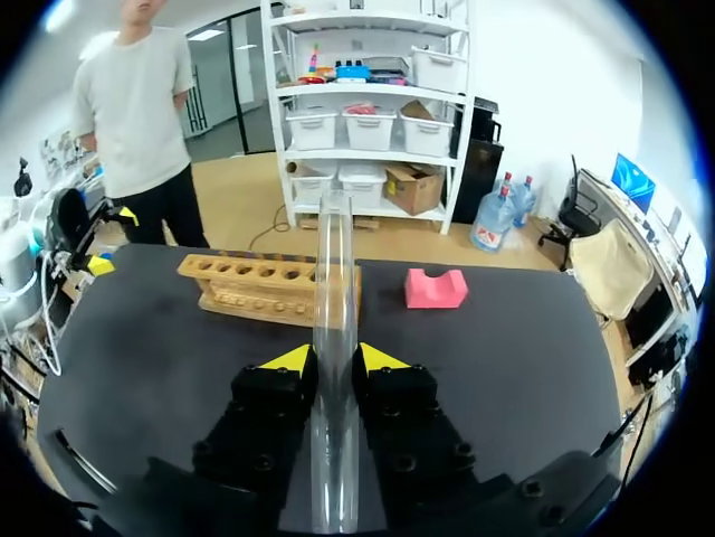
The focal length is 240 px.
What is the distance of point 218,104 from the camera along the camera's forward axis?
2.556 metres

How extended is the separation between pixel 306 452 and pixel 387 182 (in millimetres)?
1596

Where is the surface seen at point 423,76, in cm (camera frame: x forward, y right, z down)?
(91.8, 43.3, -98.0)

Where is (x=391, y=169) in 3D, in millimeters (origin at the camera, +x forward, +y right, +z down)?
(1390, 308, -574)

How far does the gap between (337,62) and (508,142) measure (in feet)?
4.969

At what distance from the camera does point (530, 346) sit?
254 millimetres

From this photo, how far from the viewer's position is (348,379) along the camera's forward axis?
0.101 meters

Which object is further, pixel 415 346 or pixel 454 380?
pixel 415 346

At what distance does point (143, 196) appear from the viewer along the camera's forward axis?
573mm

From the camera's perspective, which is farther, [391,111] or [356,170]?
[356,170]

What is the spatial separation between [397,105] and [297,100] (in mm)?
742

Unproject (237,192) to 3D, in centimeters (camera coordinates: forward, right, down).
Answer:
(222.2, -109.5, -70.6)

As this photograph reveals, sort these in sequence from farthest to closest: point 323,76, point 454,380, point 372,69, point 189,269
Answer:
point 323,76 → point 372,69 → point 189,269 → point 454,380

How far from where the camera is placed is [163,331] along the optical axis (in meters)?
0.281

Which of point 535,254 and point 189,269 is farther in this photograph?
point 535,254

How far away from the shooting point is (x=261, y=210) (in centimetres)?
194.9

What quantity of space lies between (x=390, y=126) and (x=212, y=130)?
3112 millimetres

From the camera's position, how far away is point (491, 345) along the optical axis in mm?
266

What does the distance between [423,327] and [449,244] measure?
143.4 centimetres

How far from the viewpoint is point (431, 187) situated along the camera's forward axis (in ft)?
4.701

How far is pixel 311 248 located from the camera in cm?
158.3

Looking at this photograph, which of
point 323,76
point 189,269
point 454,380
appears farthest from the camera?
point 323,76

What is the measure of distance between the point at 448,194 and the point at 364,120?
77.2cm
